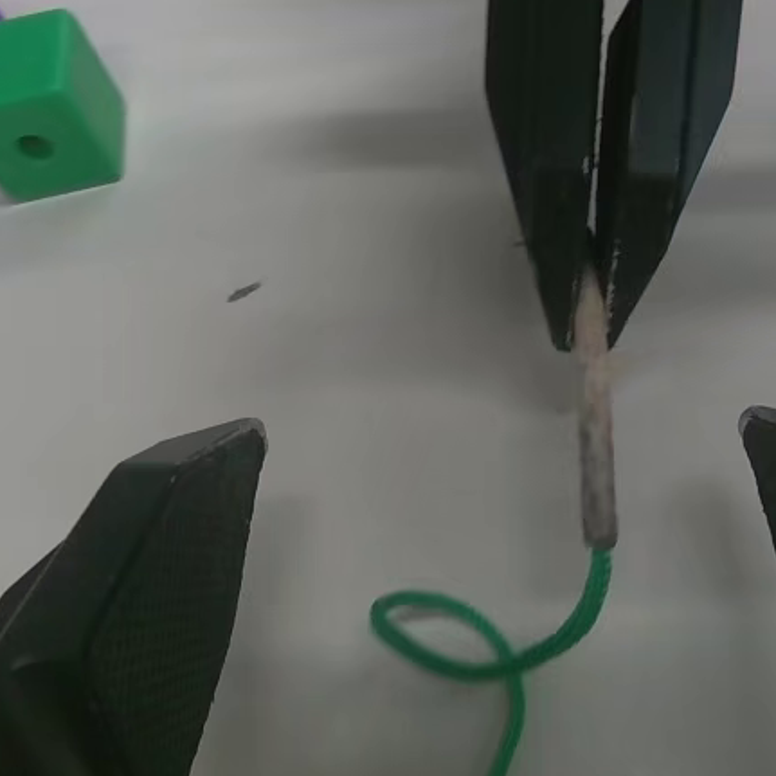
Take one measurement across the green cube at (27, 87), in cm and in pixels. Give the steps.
Real size: about 4.0 cm
Opposite edges: (13, 19), (50, 195)
Apparent size = sqrt((50 - 13)^2 + (195 - 19)^2) = 180 px
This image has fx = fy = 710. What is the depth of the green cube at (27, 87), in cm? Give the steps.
Distance from the camera = focal length * real size / apparent size = 710 * 4.0 / 180 = 15.8 cm
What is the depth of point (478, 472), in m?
0.12
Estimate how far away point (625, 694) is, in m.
0.11
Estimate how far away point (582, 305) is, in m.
0.11
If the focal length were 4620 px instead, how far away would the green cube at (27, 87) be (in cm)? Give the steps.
Distance from the camera = focal length * real size / apparent size = 4620 * 4.0 / 180 = 102.7 cm
